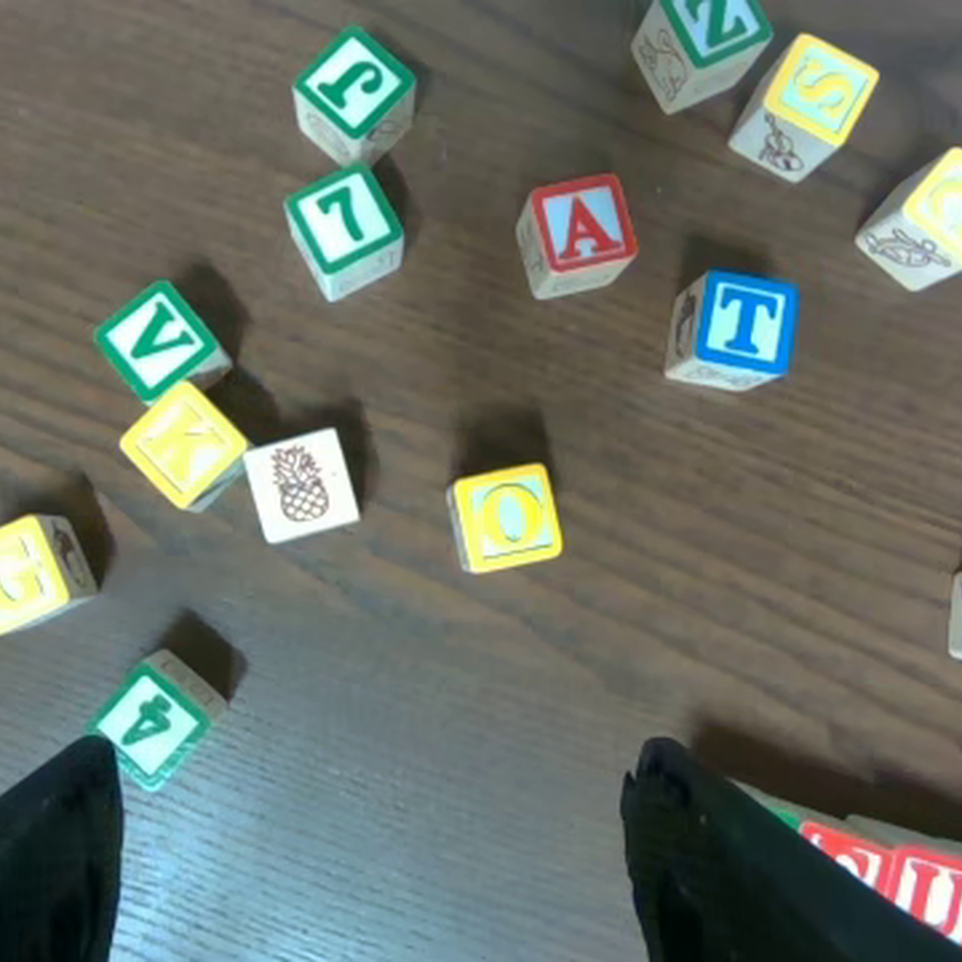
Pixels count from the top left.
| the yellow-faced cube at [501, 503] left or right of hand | right |
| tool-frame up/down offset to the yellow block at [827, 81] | 6.6 cm up |
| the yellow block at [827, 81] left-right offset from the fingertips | 15.1 cm right |
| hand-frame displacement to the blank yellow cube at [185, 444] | 5.7 cm left, 3.8 cm down and 18.0 cm forward |
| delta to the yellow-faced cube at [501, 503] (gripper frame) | 4.2 cm right, 5.3 cm down and 17.1 cm forward |
